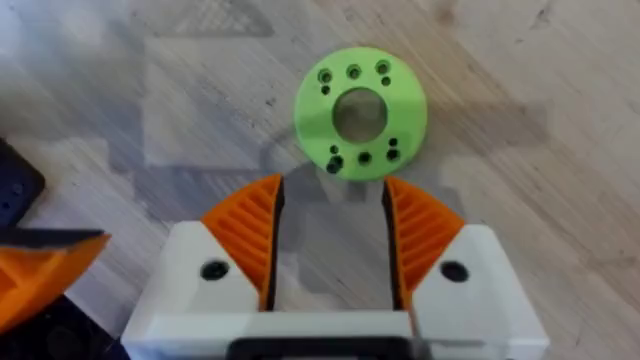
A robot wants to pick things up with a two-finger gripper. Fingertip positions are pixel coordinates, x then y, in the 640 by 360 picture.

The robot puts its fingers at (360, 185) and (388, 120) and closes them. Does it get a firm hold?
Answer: No

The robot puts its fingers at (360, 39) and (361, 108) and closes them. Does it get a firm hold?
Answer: Yes

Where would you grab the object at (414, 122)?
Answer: [[354, 124], [393, 182]]

